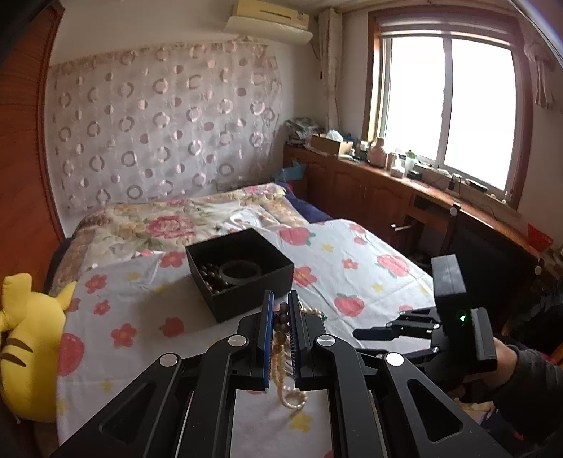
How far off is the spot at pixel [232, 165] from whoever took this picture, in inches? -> 82.4 inches from the camera.
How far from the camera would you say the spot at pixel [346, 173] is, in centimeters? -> Looks like 167.3 centimeters.
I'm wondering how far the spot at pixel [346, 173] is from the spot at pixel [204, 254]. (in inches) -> Close to 60.8 inches.
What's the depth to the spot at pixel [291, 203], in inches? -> Estimated at 53.7 inches.
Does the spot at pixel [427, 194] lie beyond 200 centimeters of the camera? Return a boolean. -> false
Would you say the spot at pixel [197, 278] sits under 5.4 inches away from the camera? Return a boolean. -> false
